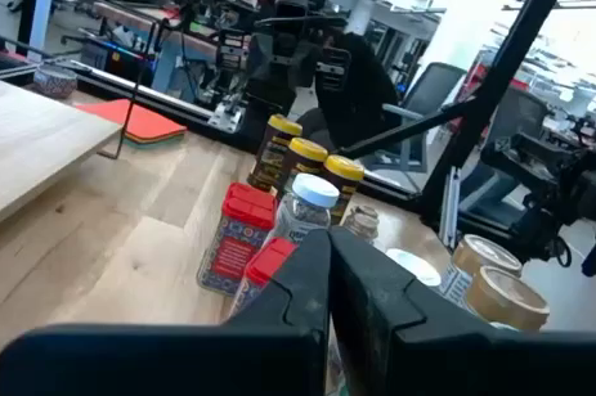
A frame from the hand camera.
What's the range from the camera to the lid at x=314, y=189?
a: 64 cm b: 38 cm
b
